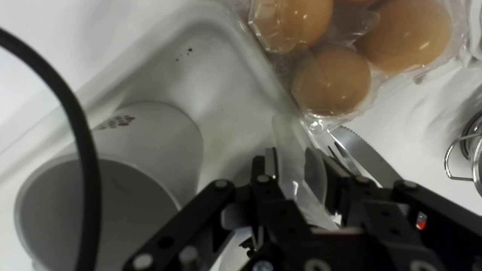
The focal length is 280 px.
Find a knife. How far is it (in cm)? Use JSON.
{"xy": [371, 162], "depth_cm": 23.1}
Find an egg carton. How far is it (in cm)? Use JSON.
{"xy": [355, 26], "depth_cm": 14.6}
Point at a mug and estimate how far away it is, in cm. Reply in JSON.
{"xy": [166, 131], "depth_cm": 16.4}
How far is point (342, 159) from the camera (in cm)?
22.8
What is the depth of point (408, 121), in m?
0.22
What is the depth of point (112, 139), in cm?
13.4
